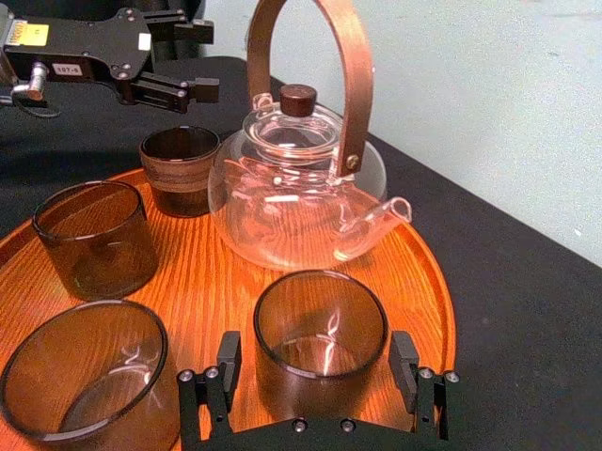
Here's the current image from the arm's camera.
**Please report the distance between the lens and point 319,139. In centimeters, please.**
25.9 cm

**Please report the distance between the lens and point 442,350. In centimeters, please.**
23.4 cm

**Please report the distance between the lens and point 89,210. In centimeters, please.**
27.3 cm

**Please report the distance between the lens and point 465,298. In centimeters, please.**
27.9 cm

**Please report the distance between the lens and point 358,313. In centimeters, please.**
19.3 cm

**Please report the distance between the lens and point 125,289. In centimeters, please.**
26.0 cm

